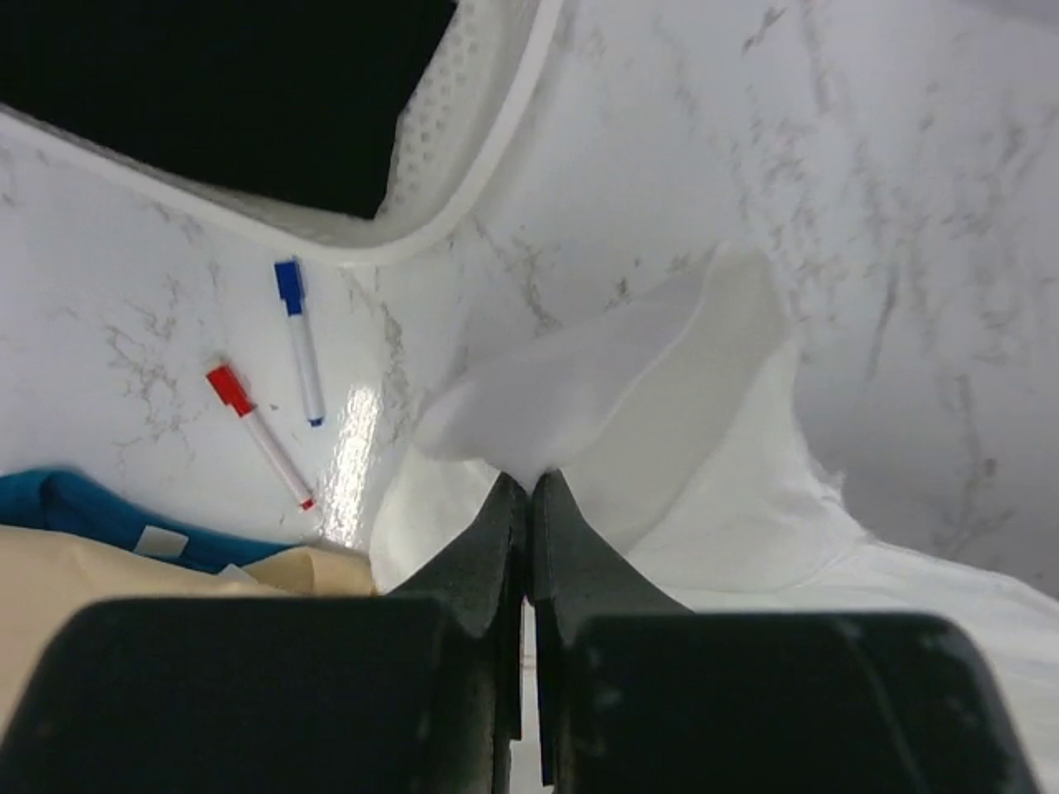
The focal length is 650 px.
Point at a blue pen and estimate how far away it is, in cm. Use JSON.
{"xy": [288, 272], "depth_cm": 40.3}
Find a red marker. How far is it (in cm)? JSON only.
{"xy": [222, 379], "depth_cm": 40.0}
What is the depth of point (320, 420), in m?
0.416
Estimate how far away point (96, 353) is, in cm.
40.1
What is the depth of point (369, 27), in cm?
37.0
